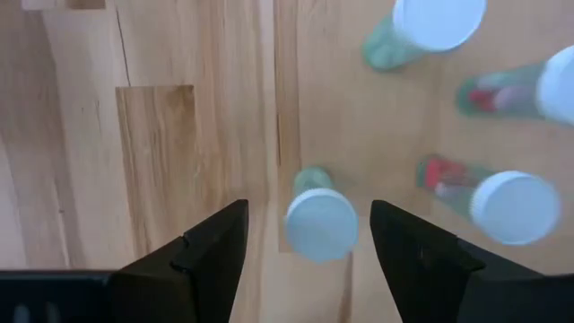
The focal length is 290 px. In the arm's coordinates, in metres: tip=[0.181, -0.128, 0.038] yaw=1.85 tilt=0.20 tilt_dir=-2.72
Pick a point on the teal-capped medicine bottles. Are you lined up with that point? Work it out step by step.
Teal-capped medicine bottles: at (496, 199)
Spot straight below the gripper: (315, 212)
Offset right in the picture: about 0.065 m
Offset up in the picture: about 0.006 m
Picture right, in the arm's axes = (cos(yaw), sin(yaw)) = (cos(1.85), sin(1.85)) = (-0.276, 0.961)
Picture up, in the arm's axes = (-sin(yaw), cos(yaw)) = (-0.961, -0.276)
Move = offset right * picture right + offset up * picture up = 0.065 * (-0.276, 0.961) + 0.006 * (-0.961, -0.276) = (-0.024, 0.061) m
New position = tip + move = (0.181, -0.128) + (-0.024, 0.061) = (0.157, -0.067) m
Length of the move = sqrt((-0.024)^2 + 0.061^2) = 0.066 m
Lined up (within 0.02 m)? 0.066 >= 0.02, so no
